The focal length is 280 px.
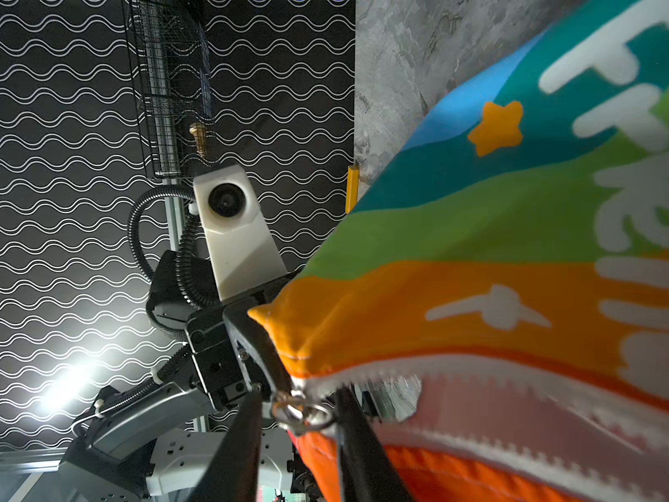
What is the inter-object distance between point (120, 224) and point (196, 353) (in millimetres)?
566

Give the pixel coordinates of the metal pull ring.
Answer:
(302,413)

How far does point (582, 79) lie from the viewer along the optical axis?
105 mm

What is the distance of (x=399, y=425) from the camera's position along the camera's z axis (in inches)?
3.82

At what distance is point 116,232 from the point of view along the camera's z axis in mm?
565

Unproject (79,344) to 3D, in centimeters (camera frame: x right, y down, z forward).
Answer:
(-61.2, 20.9, 60.0)

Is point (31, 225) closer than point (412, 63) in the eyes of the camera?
No

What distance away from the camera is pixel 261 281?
19.3cm

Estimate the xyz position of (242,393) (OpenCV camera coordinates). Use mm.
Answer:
(-64, 91, 188)

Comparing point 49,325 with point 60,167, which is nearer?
point 60,167

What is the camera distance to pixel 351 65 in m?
0.595

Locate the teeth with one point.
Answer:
(476, 369)

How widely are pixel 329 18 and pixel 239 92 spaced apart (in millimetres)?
232

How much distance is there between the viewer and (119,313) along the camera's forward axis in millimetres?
605

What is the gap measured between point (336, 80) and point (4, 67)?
2.185 ft

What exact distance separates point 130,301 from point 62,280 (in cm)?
15.2

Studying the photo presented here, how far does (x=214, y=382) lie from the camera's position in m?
0.179

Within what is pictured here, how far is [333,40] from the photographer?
0.578 m

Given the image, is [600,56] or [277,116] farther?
[277,116]
